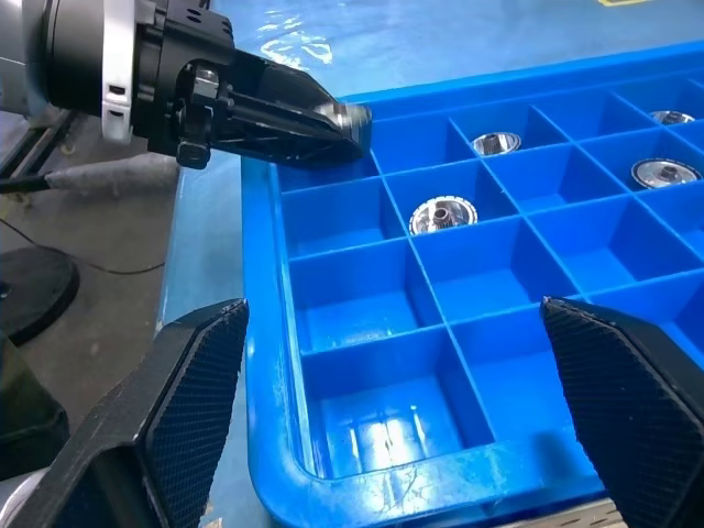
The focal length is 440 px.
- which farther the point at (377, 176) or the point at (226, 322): the point at (377, 176)
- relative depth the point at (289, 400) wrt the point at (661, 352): 50 millimeters
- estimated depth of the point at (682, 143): 217 millimeters
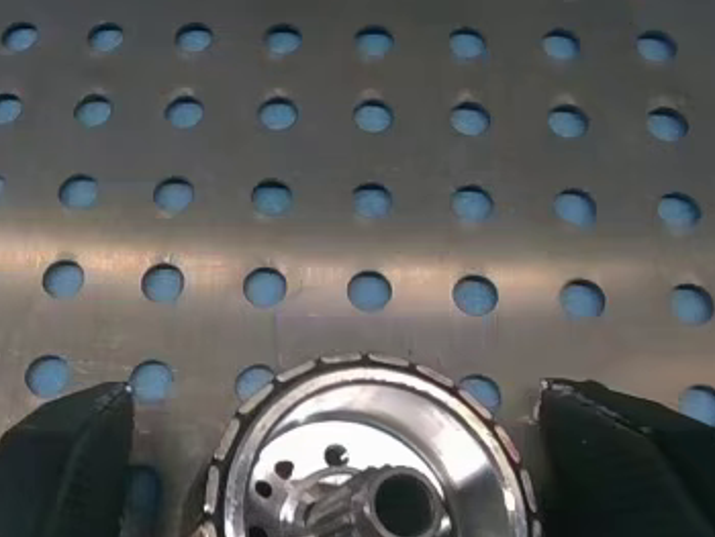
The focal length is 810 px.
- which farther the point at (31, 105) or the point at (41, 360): the point at (31, 105)
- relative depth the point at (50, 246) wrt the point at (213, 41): -22 millimeters
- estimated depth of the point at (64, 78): 139 millimeters
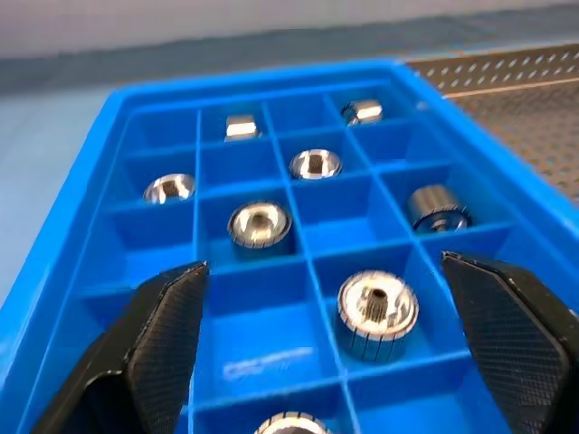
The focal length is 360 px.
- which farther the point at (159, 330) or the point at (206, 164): the point at (206, 164)
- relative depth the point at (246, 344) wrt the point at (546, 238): 27 millimeters
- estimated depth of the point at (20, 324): 118 millimeters
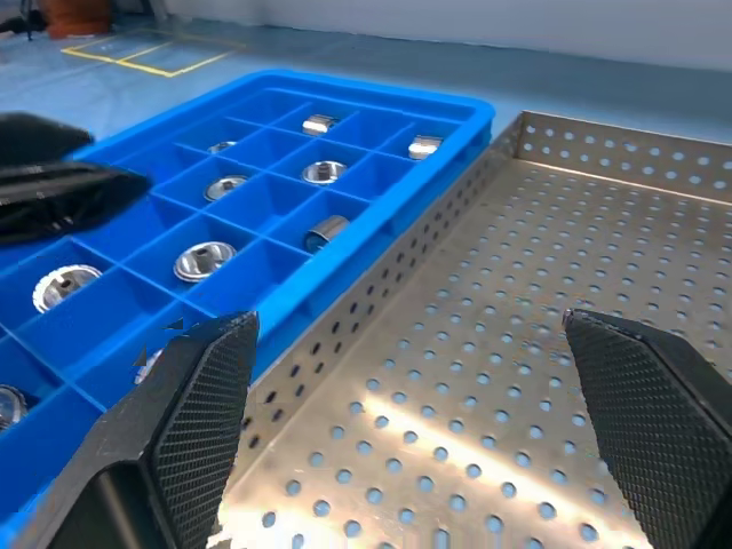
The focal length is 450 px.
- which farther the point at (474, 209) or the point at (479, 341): the point at (474, 209)
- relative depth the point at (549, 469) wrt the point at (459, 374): -43 millimeters
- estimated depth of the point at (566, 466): 200 millimeters
